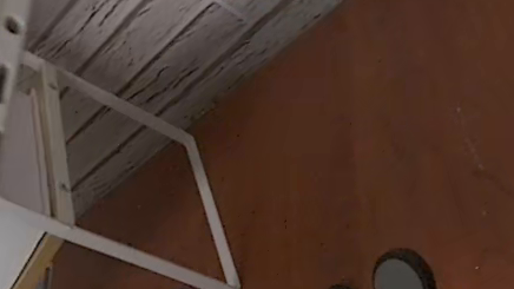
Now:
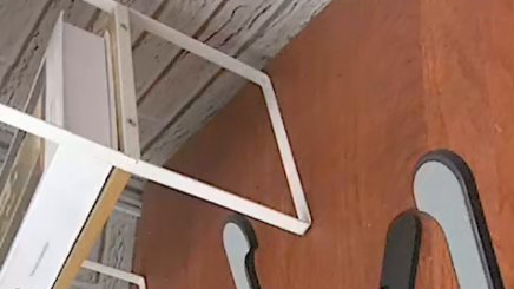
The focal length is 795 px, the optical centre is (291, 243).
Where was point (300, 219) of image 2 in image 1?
[229, 284]
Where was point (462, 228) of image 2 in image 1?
out of view
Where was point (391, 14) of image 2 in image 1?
[321, 88]
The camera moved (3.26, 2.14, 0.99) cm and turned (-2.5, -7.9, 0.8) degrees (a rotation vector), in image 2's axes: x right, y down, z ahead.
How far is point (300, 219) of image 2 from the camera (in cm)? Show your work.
Same point in image 1: (229, 284)
Lens distortion: small
Corrected for the turn = (229, 284) rotated by (2.5, 7.9, -0.8) degrees = (339, 249)
Shift in x = 339 - 300 = 39 px
Pixels from centre = 339 - 291 = 48 px
Depth = (focal length · move right - pixels from centre · move ahead) / shift = (795 · 3.26 - 48 · 0.99) / 39 = (2591.7 - 47.52) / 39 = 2544.18 / 39 = 65.2 cm
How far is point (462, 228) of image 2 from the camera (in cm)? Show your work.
Same point in image 1: out of view, so can't triangulate
Depth by eye ≈ 32.2 cm
